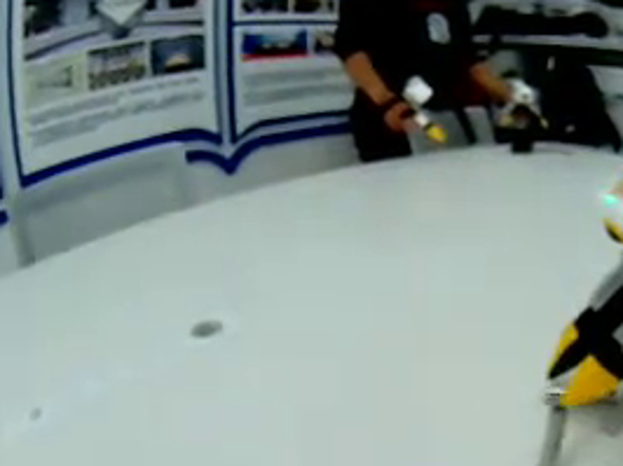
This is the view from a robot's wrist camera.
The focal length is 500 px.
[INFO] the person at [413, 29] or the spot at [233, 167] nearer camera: the person at [413, 29]
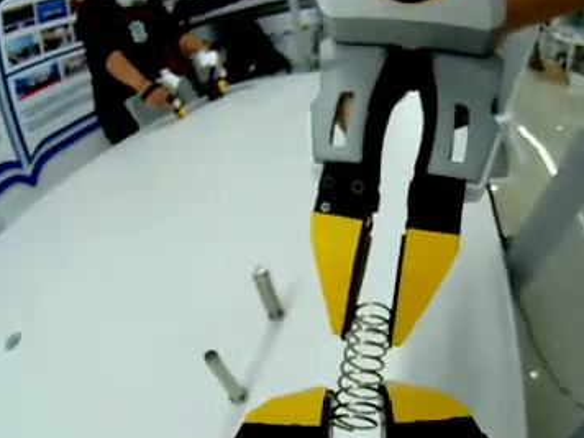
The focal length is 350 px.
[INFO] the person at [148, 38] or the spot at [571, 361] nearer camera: the spot at [571, 361]
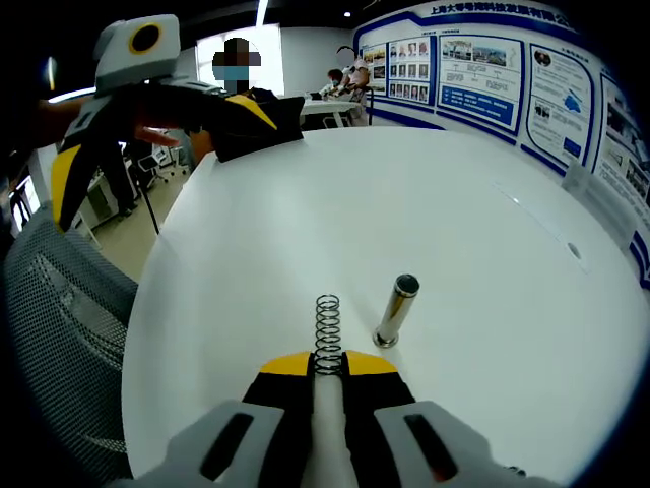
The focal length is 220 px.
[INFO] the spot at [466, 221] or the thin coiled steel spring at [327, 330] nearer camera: the thin coiled steel spring at [327, 330]
